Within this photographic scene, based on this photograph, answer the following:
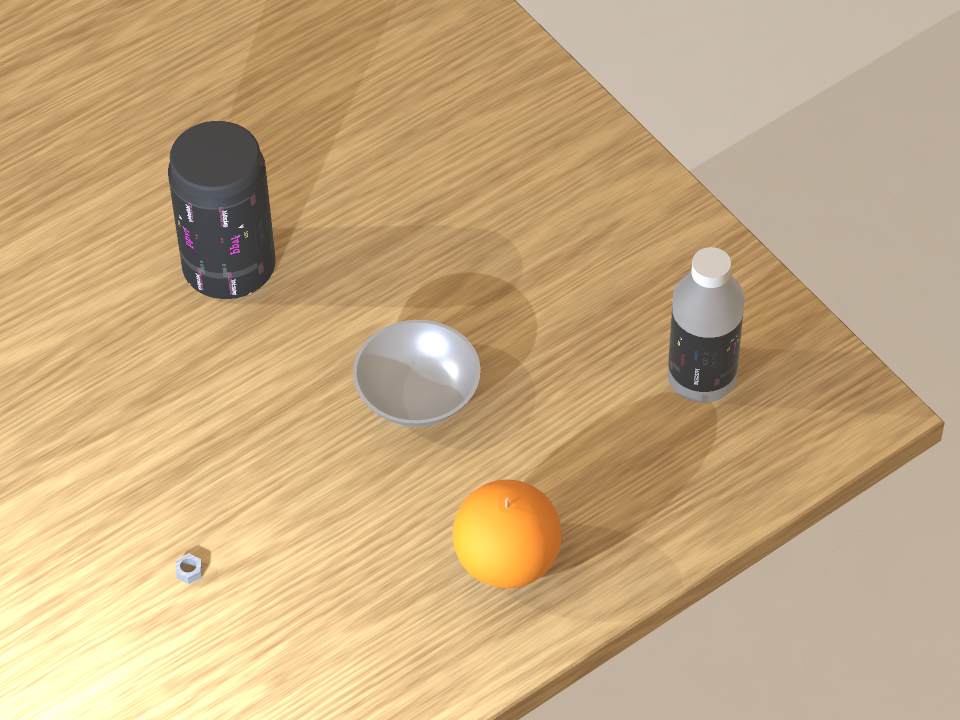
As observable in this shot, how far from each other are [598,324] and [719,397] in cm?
12.2

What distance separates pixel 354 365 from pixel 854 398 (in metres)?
0.404

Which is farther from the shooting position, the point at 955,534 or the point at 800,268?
the point at 800,268

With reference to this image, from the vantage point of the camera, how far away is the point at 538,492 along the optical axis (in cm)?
229.9

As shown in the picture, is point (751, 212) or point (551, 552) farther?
point (751, 212)

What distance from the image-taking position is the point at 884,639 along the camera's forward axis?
9.953 ft

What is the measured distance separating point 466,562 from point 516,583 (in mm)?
41

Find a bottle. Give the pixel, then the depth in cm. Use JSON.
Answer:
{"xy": [706, 329], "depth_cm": 234.6}

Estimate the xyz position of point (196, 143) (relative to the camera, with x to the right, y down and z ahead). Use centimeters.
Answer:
(-22.7, -17.3, 240.1)

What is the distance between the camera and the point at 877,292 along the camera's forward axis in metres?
3.291

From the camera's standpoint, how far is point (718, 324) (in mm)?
2342

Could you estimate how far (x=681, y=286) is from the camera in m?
2.350

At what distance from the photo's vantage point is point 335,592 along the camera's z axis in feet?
7.628

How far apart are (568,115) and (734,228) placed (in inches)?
7.35

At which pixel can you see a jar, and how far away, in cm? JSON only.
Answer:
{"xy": [221, 209], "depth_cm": 239.0}

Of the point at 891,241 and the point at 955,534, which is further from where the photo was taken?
the point at 891,241

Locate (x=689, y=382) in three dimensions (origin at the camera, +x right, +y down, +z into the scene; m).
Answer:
(0.168, 0.018, 2.408)

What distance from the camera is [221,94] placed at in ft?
8.610

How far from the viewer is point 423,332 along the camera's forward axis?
2443mm
